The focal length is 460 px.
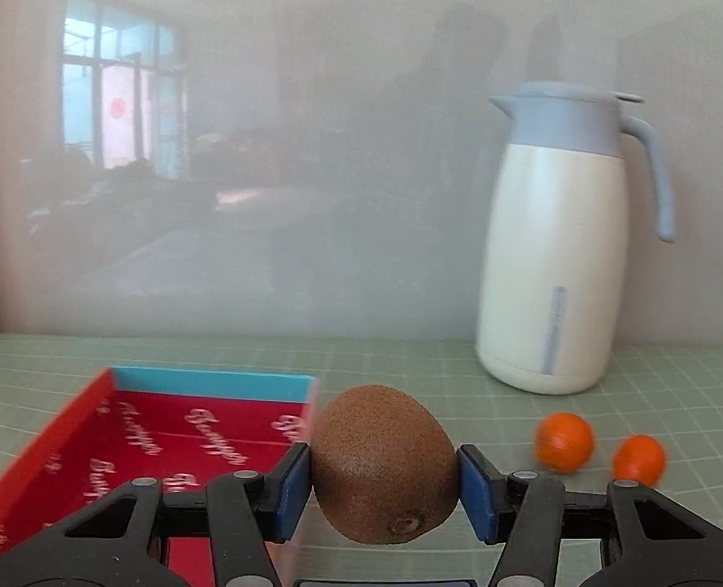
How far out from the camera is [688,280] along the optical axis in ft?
1.46

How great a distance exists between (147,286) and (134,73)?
25.8 centimetres

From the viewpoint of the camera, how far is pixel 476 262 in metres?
0.47

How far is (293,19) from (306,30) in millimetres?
21

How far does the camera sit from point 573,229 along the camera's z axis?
33.2 cm

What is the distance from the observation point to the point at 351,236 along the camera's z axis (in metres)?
0.48

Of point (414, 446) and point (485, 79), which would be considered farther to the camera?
point (485, 79)

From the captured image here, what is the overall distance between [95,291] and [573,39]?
62.9cm

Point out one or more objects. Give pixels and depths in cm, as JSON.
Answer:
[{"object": "red box", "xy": [77, 473], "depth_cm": 25.4}, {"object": "kiwi", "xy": [386, 466], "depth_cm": 11.6}, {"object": "counter", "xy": [695, 411], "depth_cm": 32.9}]

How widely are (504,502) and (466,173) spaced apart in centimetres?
40.1

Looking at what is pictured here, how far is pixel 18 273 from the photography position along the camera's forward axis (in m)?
0.53

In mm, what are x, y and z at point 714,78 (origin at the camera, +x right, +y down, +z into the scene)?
(396, -264, 371)

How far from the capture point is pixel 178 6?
0.42m

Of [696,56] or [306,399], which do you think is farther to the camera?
[696,56]

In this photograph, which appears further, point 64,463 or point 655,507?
point 64,463

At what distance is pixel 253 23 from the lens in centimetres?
41.9

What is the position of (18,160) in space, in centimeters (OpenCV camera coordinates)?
(-46.6, -19.4, 48.1)

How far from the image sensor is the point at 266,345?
0.47m
